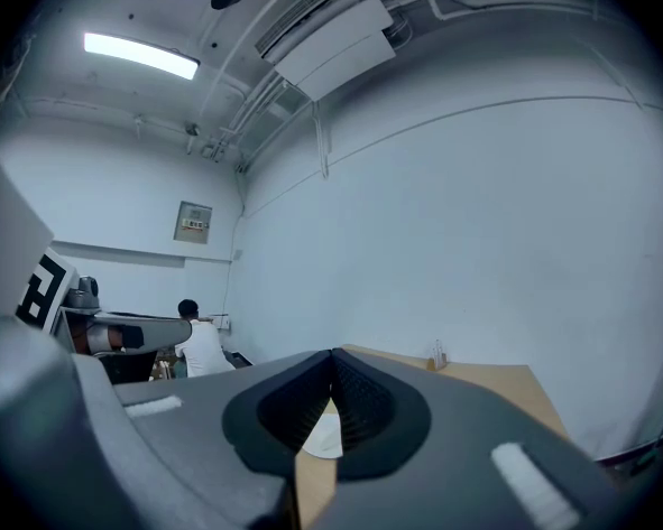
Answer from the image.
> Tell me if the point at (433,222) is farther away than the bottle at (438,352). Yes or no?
Yes
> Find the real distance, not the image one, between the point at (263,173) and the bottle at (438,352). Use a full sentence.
A string stretched from the point at (263,173) to the bottle at (438,352) would measure 2440 mm.
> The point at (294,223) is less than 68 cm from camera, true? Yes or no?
No
